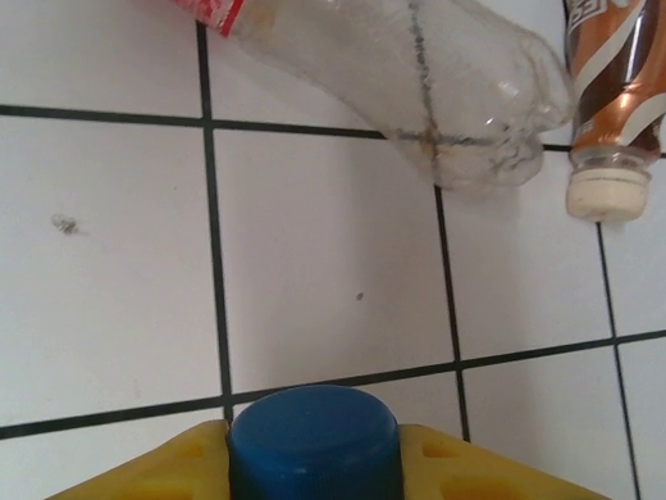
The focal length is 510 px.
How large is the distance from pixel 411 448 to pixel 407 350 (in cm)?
12.9

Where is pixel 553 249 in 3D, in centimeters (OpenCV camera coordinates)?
(10.7, 0.0, 25.2)

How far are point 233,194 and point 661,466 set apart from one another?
0.254 meters

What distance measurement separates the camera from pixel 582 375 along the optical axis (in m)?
0.247

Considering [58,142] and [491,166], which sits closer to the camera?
[58,142]

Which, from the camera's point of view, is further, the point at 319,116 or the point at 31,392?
the point at 319,116

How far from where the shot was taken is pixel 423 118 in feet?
0.632

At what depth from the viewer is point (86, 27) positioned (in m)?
0.171

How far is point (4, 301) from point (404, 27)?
15.3 centimetres

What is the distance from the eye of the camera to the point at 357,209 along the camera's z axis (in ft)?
0.679

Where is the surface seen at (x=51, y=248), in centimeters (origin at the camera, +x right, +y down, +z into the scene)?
(-8.9, -0.1, 15.5)

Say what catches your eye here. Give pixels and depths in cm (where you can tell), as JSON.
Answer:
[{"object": "blue-capped bottle", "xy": [318, 462], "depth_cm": 7.3}, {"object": "clear red-labelled bottle", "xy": [409, 45]}, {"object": "brown bottle", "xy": [626, 59], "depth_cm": 23.7}]

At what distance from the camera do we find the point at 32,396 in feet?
0.480

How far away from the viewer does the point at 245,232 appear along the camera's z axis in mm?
184

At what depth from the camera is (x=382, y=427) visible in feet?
0.267

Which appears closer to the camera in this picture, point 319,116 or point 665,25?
point 319,116

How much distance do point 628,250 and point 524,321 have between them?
3.37 inches

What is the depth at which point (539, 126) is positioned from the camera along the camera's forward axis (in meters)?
0.190
